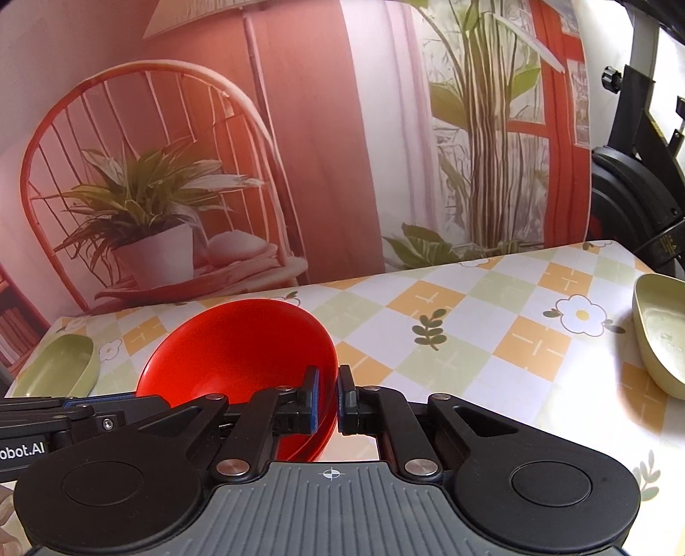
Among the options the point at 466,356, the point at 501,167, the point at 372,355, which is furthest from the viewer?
the point at 501,167

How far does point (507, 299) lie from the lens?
275 mm

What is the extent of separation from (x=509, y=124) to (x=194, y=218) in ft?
1.555

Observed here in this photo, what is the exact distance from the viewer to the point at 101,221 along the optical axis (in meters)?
0.379

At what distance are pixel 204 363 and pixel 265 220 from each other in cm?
29.3

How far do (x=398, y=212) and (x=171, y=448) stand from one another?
43.2 cm

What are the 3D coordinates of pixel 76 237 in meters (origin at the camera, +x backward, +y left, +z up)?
(-0.380, 0.395, 0.096)

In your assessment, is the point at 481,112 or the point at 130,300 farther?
the point at 130,300

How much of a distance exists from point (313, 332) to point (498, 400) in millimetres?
145

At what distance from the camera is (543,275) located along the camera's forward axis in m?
0.288

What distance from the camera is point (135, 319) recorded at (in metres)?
0.380

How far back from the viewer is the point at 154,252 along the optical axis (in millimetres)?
433

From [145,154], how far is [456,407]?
0.432 metres

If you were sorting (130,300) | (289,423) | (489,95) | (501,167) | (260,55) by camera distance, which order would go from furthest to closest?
(130,300) > (501,167) > (489,95) > (260,55) > (289,423)

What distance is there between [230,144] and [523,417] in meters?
0.416

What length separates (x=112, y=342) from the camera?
0.346m

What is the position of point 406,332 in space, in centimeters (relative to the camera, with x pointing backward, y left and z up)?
(-27.2, -6.8, -2.9)

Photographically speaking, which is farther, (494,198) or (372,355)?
(494,198)

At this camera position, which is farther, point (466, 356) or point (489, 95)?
point (489, 95)

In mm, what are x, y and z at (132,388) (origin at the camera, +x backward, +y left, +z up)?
(-278, 203, -93)

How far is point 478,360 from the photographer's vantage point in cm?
22.9

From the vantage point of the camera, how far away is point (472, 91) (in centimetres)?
33.0

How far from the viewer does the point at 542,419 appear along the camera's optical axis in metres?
0.174
